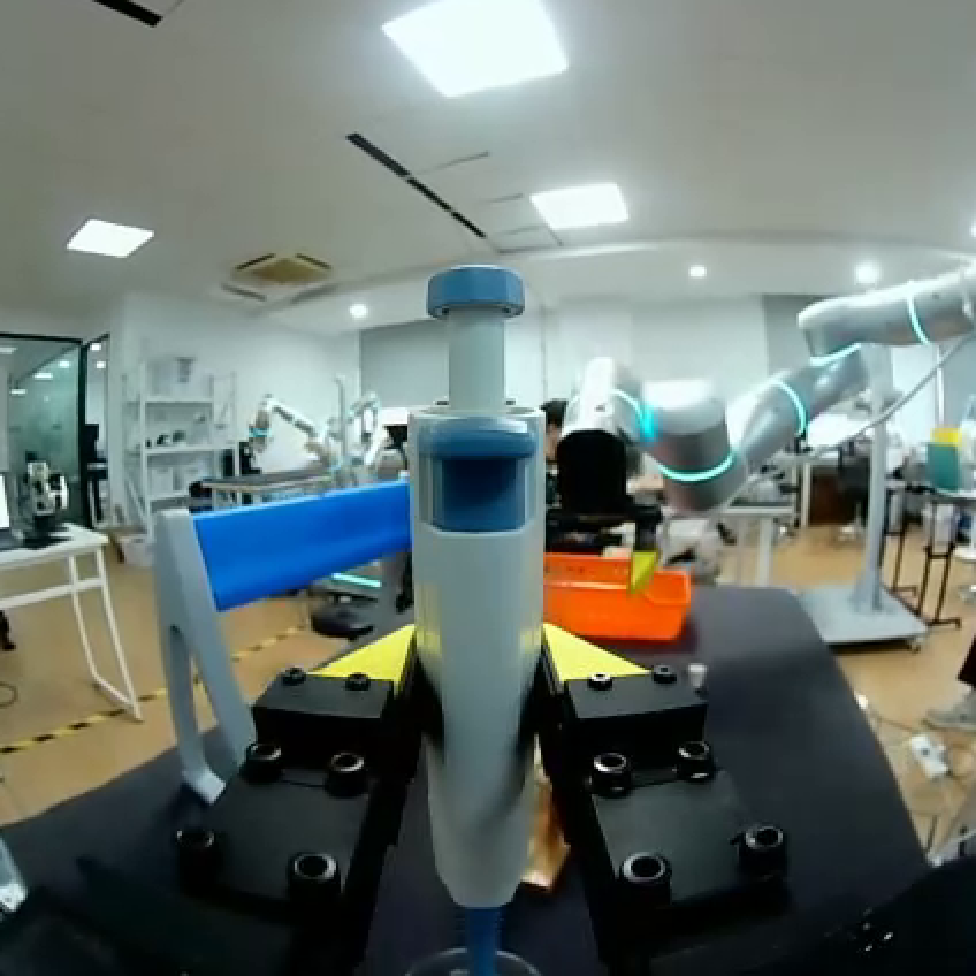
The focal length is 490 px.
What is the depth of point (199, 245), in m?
3.187
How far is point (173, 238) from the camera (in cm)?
296.7
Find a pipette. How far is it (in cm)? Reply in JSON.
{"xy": [475, 608], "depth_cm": 9.0}
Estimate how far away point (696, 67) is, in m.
1.498
